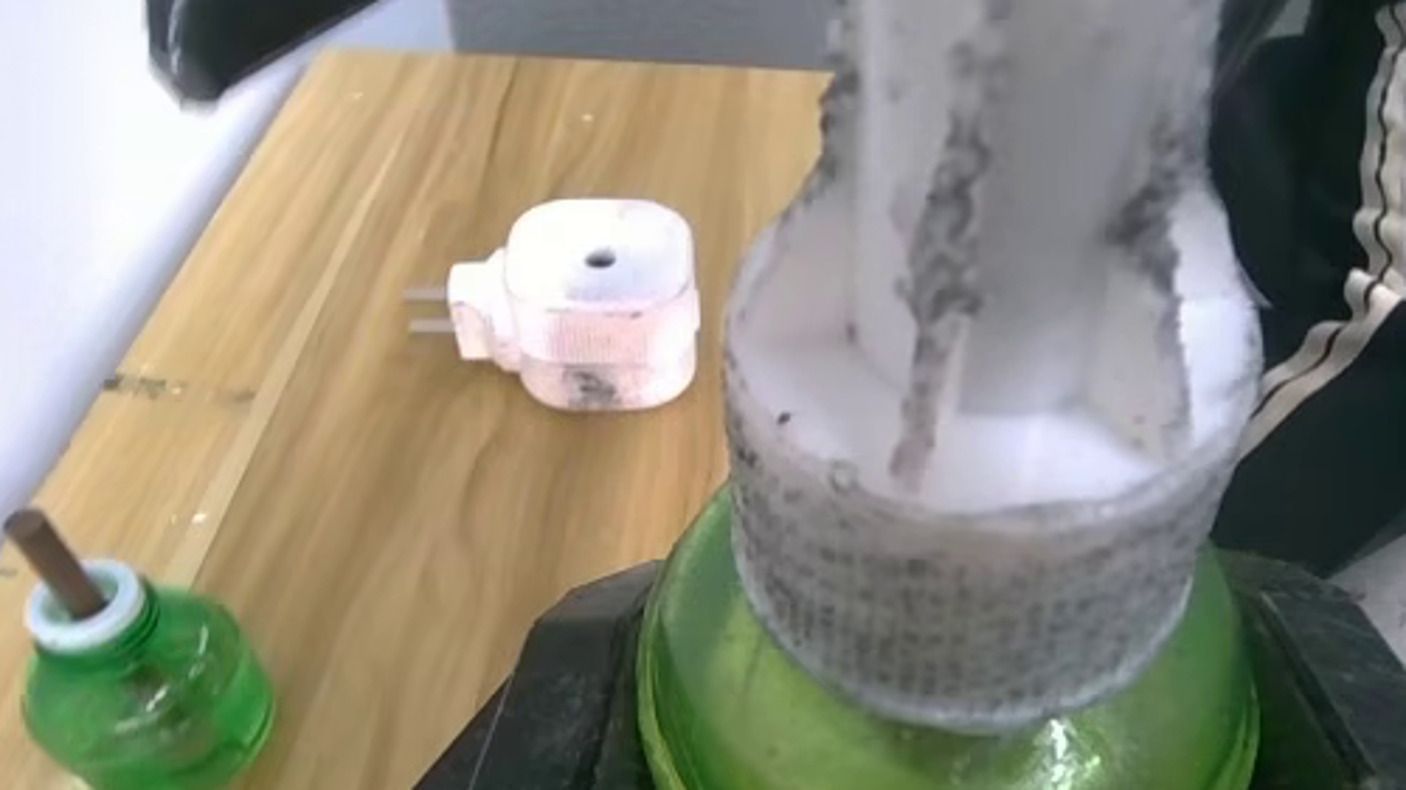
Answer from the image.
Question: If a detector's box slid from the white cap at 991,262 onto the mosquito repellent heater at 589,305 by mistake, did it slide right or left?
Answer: left

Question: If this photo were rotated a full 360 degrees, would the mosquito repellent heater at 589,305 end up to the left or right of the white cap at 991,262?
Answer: left

